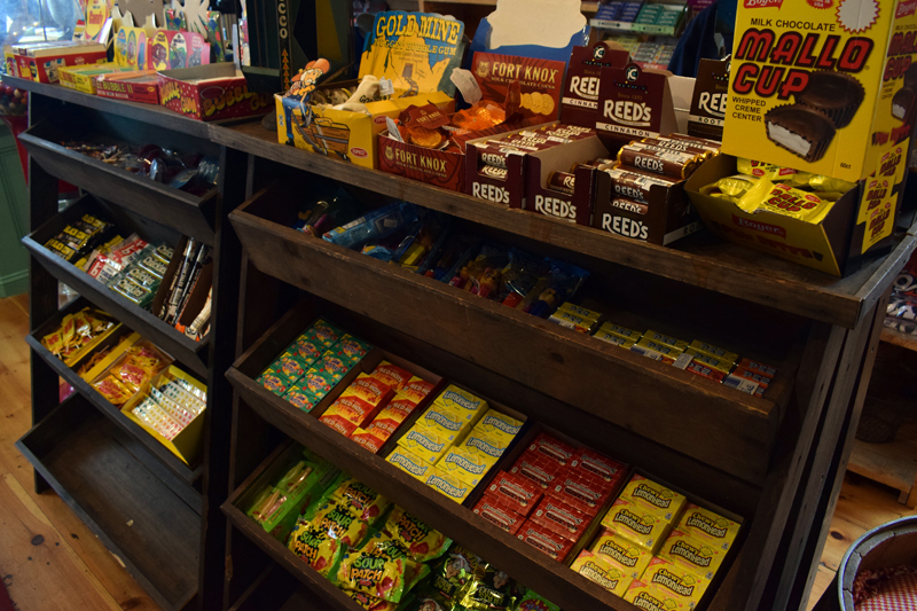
How far does the yellow candy box @ (x=636, y=524) lie from the point of view of this shot in metres? Reply in plain English.
The z-distance from the camera to the yellow candy box @ (x=636, y=524) is 0.944 m.
how far away is the red licorice box @ (x=211, y=93) from the camera in this shot
Answer in metres. Reply in plain English.
The estimated depth of the red licorice box @ (x=211, y=93) from the camera is 1.134 m.
Between the wooden shelf @ (x=532, y=349) and the green candy package @ (x=374, y=574), which is at greater depth? Reply in plain English.
From the camera's viewpoint, the farther of the wooden shelf @ (x=532, y=349) and the green candy package @ (x=374, y=574) is the green candy package.
